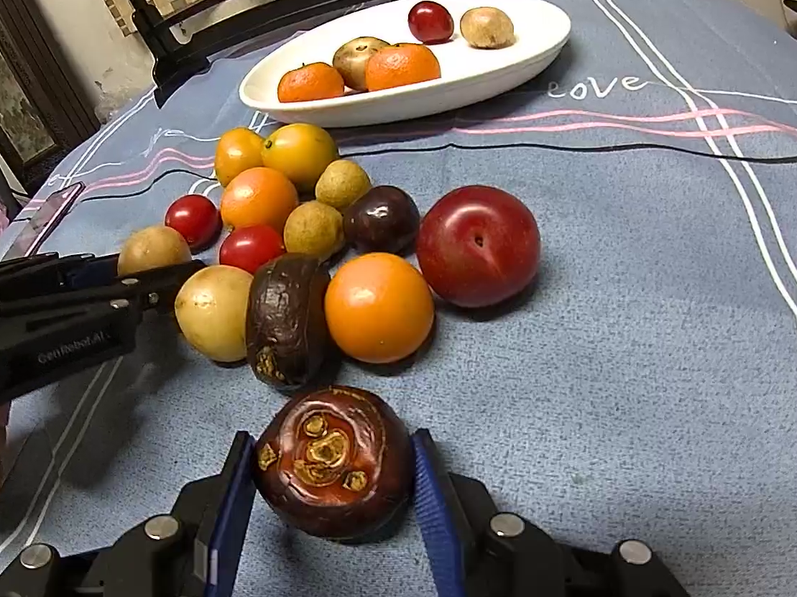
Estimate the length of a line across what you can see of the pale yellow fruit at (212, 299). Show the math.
Real size ≈ 3.5 cm
Opposite edges: (208, 357), (215, 266)
Apparent size = √((215 − 208)² + (357 − 266)²) = 91 px
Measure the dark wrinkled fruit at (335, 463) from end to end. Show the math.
Real size ≈ 3.9 cm
Opposite edges: (282, 517), (390, 409)
Apparent size = √((390 − 282)² + (517 − 409)²) = 153 px
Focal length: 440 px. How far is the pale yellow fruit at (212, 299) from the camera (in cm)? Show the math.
Distance = focal length × real size / apparent size = 440 × 3.5 / 91 = 16.9 cm
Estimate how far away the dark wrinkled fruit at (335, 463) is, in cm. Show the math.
Distance = focal length × real size / apparent size = 440 × 3.9 / 153 = 11.2 cm
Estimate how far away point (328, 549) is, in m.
0.115
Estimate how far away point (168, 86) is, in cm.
52.3
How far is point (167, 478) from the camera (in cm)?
15.1
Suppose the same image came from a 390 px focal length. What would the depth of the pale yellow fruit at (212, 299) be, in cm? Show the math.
Distance = focal length × real size / apparent size = 390 × 3.5 / 91 = 15.0 cm
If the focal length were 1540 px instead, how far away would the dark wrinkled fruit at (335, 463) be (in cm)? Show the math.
Distance = focal length × real size / apparent size = 1540 × 3.9 / 153 = 39.3 cm
